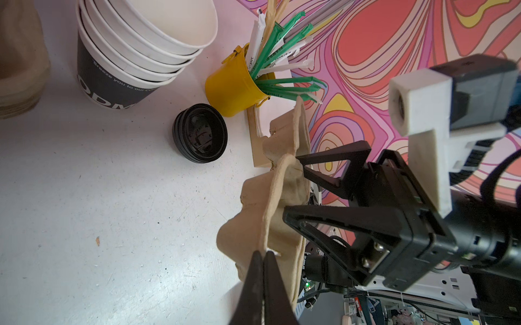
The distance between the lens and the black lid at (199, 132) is 31.0 centimeters.
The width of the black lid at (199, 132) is 9.3 centimeters.
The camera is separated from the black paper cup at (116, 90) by 19.4 centimeters.
